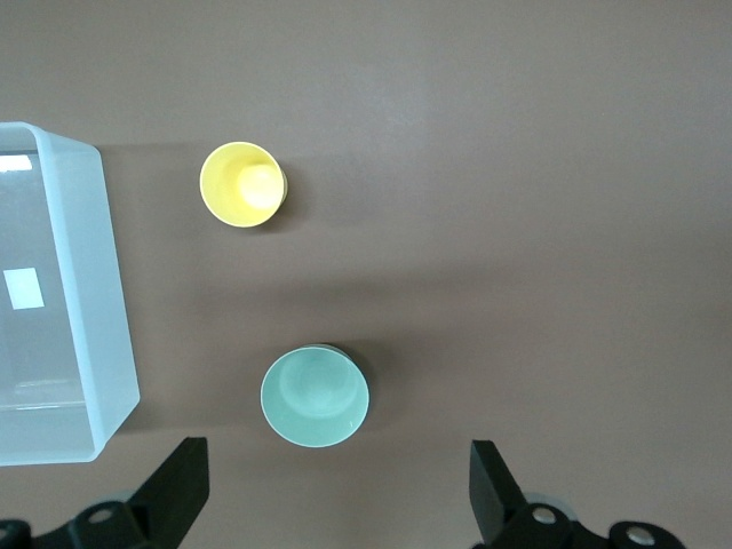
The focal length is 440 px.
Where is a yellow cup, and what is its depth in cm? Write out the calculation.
Pixel: (243, 177)
Endpoints: (213, 213), (270, 155)
Size in the image = √((270 - 213)² + (213 - 155)²) = 81 px
True size ≈ 8.5 cm
Distance from the camera = focal length · true size / size in the image = 440 · 8.5 / 81 = 46.2 cm
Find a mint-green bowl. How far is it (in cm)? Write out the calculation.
Pixel: (313, 388)
Endpoints: (291, 351), (337, 443)
Size in the image = √((337 - 291)² + (443 - 351)²) = 103 px
True size ≈ 12.0 cm
Distance from the camera = focal length · true size / size in the image = 440 · 12.0 / 103 = 51.3 cm
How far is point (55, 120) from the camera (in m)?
0.468
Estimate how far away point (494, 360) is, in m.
0.534
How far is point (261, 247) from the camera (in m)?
0.501
